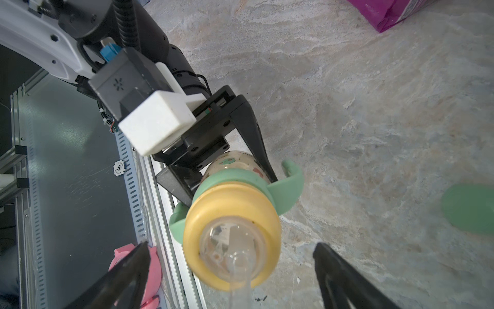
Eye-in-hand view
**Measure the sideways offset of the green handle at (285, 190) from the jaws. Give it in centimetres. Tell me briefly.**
3.5 centimeters right, more or less.

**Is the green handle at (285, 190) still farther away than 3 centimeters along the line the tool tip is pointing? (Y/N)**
Y

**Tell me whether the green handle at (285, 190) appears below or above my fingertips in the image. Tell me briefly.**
The green handle at (285, 190) appears above the fingertips in the image.

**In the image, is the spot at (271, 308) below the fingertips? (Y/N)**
Y.

